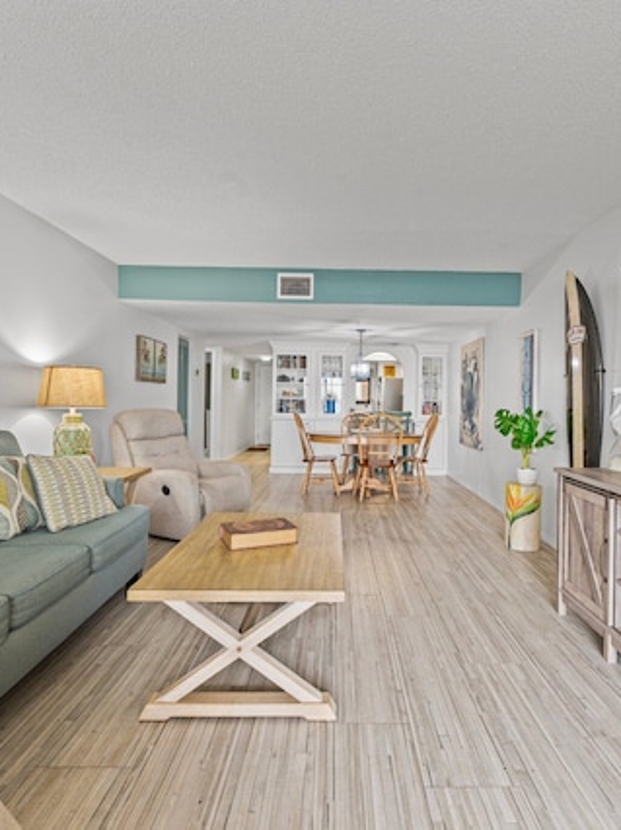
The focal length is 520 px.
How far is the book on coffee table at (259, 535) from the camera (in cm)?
226.2
